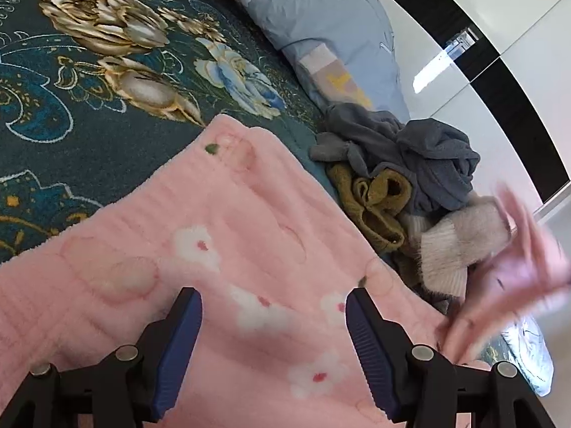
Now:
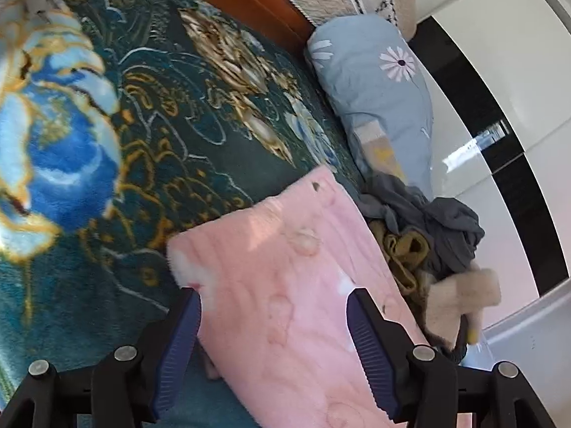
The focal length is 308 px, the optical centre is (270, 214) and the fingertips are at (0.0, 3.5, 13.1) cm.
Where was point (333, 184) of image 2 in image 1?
[247, 135]
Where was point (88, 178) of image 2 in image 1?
out of view
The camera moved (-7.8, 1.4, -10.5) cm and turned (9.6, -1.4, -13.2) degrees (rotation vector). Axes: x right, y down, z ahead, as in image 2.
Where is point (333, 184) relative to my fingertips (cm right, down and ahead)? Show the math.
Same point in image 1: (247, 135)
Lens distortion: small
With the camera's turn undone = (247, 135) rotated by (-9.6, 1.4, 13.2) degrees = (267, 186)
Parallax in x = 267 - 333 = -66 px
Pixels from centre = 267 - 270 = -3 px
Depth = (focal length * move right - pixels from centre * move ahead) / parallax = (308 * (-7.8) - (-3) * (-10.5)) / (-66) = (-2402.4 - 31.5) / (-66) = -2433.9 / (-66) = 36.9 cm
Right of the camera = (x - centre x) * depth / focal length = (333 - 270) * 36.9 / 308 = 7.5 cm
Down from the camera = (y - centre y) * depth / focal length = (184 - 214) * 36.9 / 308 = -3.6 cm
Offset = (right, down, depth) - fingertips = (7.5, -3.6, 36.9) - (0.0, 3.5, 13.1) = (7.5, -7.1, 23.8) cm
Between the fingers? no
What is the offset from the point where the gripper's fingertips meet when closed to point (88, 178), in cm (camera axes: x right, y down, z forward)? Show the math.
Same point in image 1: out of view, so can't triangulate
Depth ~ 14.1 cm
Right of the camera ~ -9.6 cm
Down from the camera ~ -1.9 cm
Offset = (right, down, depth) - fingertips = (-9.6, -1.9, 14.1) - (0.0, 3.5, 13.1) = (-9.6, -5.4, 1.0) cm
Between the fingers? no
